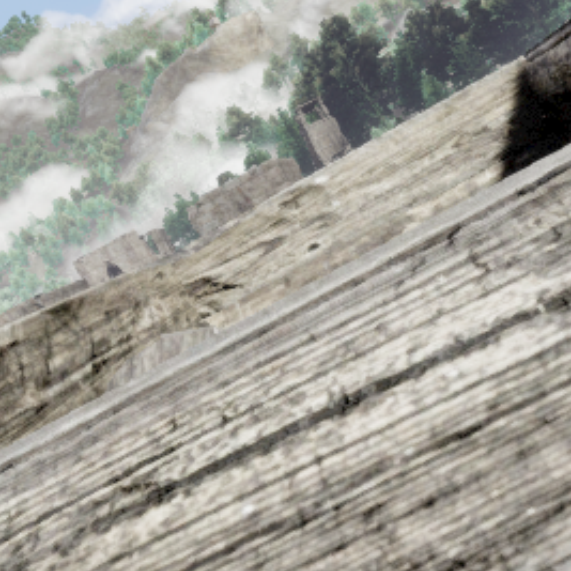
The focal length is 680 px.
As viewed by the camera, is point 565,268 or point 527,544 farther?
point 565,268

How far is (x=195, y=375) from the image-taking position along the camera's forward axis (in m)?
1.09

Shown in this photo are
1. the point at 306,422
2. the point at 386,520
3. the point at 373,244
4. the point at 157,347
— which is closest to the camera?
the point at 386,520

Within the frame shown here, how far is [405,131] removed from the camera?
337cm

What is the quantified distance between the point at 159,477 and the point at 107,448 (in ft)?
0.45

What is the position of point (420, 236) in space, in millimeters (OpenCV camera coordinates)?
(207, -76, 1021)

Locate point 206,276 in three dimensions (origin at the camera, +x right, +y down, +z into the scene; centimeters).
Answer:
(-37, -6, 370)

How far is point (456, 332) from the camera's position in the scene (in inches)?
33.5

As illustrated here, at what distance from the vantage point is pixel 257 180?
32.5 m

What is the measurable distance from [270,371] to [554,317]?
0.41 metres

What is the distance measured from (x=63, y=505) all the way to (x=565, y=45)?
2.18 metres

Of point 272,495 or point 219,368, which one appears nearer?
point 272,495

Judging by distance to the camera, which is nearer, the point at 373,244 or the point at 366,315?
the point at 366,315

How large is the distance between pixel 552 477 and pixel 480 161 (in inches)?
113

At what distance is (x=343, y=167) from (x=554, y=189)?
2.58m

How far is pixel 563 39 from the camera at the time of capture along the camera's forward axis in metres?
2.36

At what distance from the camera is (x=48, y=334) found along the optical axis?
2.54m

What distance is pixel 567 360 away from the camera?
0.73 meters

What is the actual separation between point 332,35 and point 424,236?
7697 centimetres

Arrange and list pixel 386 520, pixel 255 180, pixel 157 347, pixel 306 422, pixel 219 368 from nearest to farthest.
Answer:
pixel 386 520, pixel 306 422, pixel 219 368, pixel 157 347, pixel 255 180

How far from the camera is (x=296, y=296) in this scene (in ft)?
3.57

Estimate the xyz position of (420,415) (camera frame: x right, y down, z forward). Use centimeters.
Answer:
(16, 15, 80)

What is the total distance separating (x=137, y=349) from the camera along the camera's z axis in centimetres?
303
